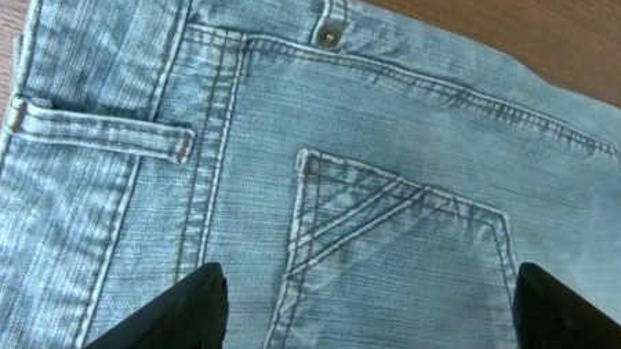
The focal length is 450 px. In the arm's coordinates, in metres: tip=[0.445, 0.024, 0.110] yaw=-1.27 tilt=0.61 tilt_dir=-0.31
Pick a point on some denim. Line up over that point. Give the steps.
Denim: pixel (258, 127)
Where the gripper would land: (275, 206)
Offset right in the picture ≈ -0.007 m
Offset up in the picture ≈ 0.037 m
Picture right, in the arm's axes = (cos(yaw), sin(yaw)) = (cos(-1.27), sin(-1.27)) = (0.296, -0.955)
Picture up, in the arm's axes = (-sin(yaw), cos(yaw)) = (0.955, 0.296)
Move = offset right × picture right + offset up × picture up = -0.007 × (0.296, -0.955) + 0.037 × (0.955, 0.296) = (0.033, 0.018) m
Goal = tip + move = (0.445, 0.024) + (0.033, 0.018) = (0.478, 0.042) m
Length of the move = √(0.033² + 0.018²) = 0.038 m
Lined up before the move (within 0.02 m)? 0.038 ≥ 0.02, so no
